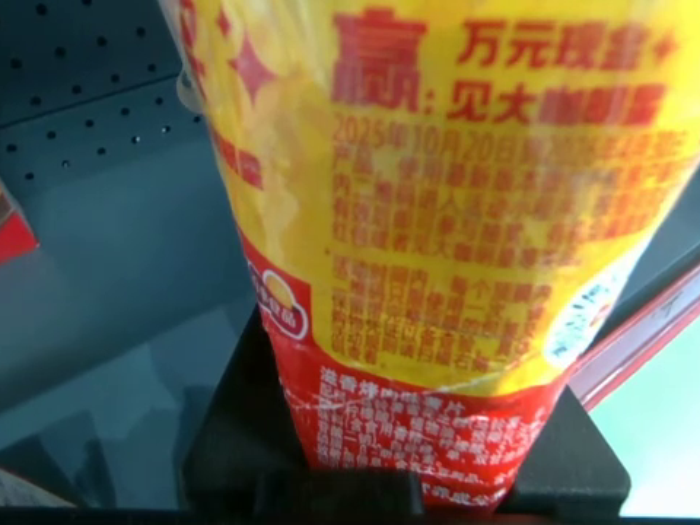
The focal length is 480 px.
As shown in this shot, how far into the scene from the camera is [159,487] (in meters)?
0.217

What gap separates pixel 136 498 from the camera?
8.40 inches

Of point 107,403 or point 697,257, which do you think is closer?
point 107,403

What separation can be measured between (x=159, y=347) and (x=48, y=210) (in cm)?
12.8

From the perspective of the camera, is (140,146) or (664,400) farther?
(664,400)

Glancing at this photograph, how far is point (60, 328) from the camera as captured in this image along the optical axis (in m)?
0.259

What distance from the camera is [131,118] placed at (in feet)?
1.037

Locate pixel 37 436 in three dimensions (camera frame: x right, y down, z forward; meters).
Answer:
(-0.147, 0.082, 0.223)

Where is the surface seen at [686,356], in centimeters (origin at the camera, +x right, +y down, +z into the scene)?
(93.5, 26.2, 135.3)

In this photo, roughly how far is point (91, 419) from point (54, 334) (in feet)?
0.182

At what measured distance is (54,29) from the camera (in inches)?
10.08

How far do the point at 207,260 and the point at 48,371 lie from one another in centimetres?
10.5

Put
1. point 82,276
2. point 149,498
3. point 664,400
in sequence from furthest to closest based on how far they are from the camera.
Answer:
point 664,400 → point 82,276 → point 149,498

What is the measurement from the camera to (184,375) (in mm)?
252

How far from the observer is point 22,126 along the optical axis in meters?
0.275

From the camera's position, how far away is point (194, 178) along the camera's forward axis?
0.343m

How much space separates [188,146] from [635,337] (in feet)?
1.112
